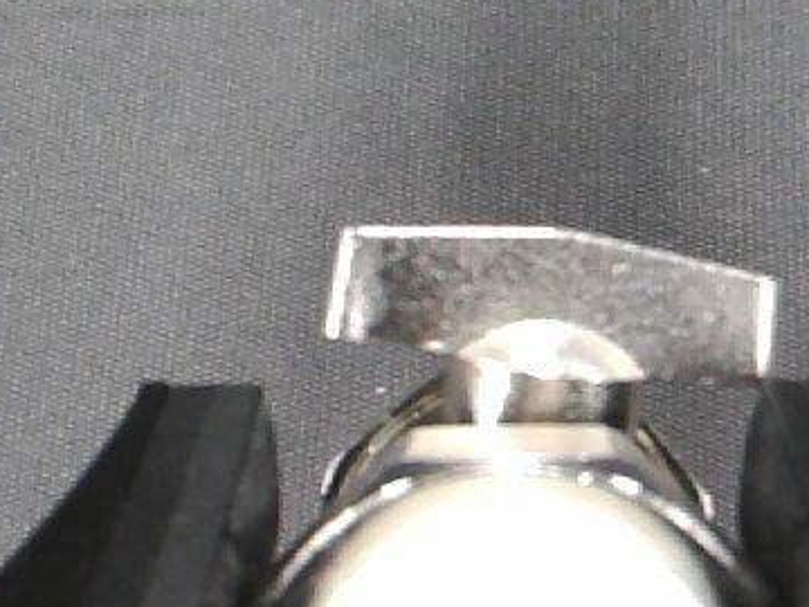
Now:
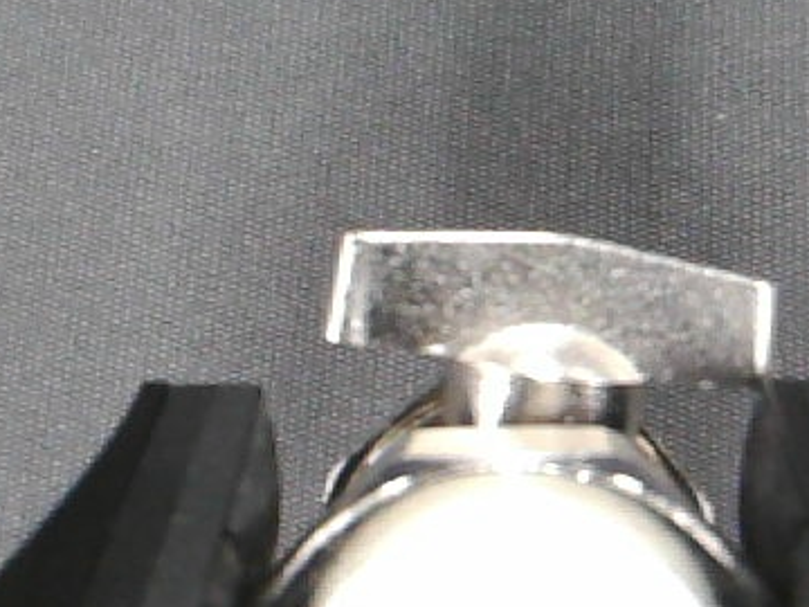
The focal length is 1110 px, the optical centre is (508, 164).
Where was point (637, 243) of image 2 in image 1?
hidden
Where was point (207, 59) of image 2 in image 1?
[208, 115]
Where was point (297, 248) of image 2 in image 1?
[295, 299]
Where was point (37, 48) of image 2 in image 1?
[43, 105]
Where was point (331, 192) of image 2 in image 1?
[327, 244]
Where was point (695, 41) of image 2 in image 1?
[679, 97]
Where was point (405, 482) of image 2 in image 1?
on the gripper
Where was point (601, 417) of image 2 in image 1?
on the gripper
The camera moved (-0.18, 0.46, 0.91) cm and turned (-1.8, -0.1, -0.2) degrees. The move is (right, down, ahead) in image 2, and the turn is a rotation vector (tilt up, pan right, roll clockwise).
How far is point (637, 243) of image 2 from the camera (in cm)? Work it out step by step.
Match in image 1: hidden, so can't triangulate
Depth ≈ 26.4 cm
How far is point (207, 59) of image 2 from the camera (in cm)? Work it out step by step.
Match in image 1: (208, 115)
Lens distortion: small
With the camera's turn undone = (208, 115) rotated by (1.8, 0.1, 0.2) degrees = (210, 79)
Shift in y = 79 - 59 = 20 px
Pixels from centre = 79 - 164 = -85 px
Depth = (focal length · move down - pixels from centre · move ahead) / shift = (1110 · 0.46 - (-85) · 0.91) / 20 = (510.6 - (-77.35)) / 20 = 587.95 / 20 = 29.4 cm
